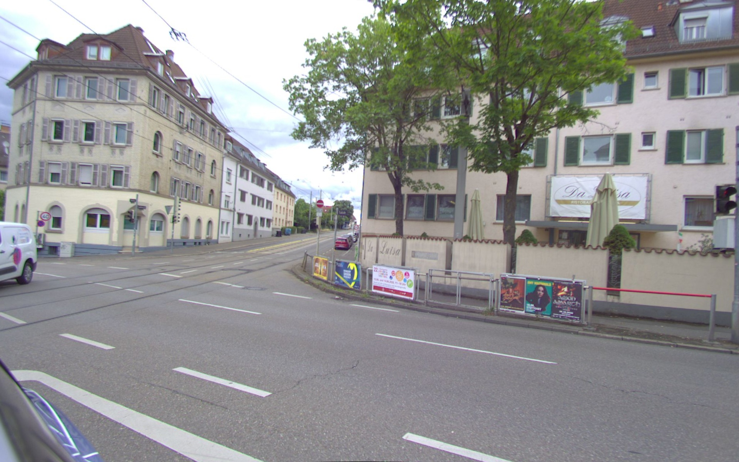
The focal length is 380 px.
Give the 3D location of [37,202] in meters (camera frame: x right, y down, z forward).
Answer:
(-23.80, -1.92, 28.06)

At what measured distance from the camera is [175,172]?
108 ft

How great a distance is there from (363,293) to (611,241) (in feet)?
26.2

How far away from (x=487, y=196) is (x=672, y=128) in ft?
28.4

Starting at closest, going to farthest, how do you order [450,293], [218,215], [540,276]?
1. [540,276]
2. [450,293]
3. [218,215]

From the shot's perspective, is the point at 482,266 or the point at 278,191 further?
the point at 278,191

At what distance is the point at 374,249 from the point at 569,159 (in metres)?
10.8

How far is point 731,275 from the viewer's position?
8690 mm

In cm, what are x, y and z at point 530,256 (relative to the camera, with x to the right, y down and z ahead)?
(485, 77, 1119)

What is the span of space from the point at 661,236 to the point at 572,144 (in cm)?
572

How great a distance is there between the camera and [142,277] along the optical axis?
14710 mm

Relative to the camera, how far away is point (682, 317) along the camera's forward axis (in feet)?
29.9

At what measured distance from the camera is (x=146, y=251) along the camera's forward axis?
29176mm

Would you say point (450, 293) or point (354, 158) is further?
point (354, 158)

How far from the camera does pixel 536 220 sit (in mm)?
19093

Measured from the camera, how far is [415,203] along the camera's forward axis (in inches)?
1055

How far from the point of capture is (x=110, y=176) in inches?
1104

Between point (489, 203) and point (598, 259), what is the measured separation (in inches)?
440

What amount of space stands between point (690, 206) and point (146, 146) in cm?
3337

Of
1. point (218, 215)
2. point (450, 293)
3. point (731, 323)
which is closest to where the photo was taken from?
point (731, 323)

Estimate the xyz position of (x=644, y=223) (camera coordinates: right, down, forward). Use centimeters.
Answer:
(1234, -25, 1690)

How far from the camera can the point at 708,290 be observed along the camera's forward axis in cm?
889

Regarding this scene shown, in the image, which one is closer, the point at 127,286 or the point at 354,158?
the point at 127,286
